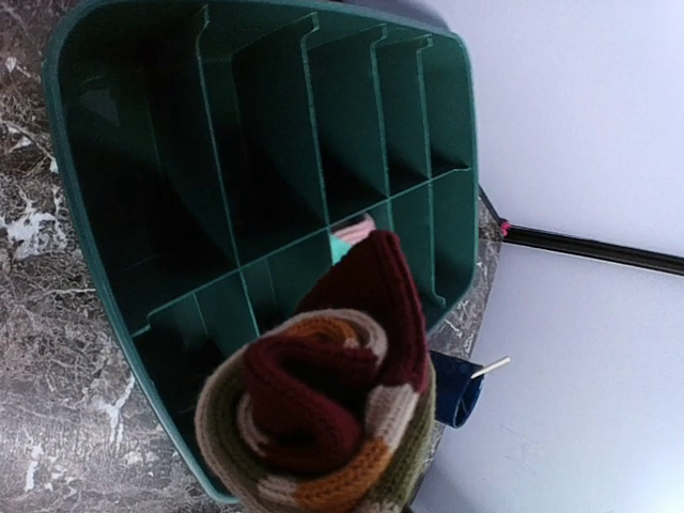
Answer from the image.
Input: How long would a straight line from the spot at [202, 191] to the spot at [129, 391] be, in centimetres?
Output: approximately 13.5 centimetres
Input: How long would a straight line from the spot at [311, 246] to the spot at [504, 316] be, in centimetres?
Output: approximately 64.0 centimetres
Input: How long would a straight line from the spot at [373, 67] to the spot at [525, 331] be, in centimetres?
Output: approximately 66.3 centimetres
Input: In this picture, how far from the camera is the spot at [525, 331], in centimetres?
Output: approximately 68.0 centimetres
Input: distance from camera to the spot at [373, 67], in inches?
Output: approximately 8.0 inches
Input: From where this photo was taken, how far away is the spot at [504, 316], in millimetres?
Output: approximately 715 millimetres
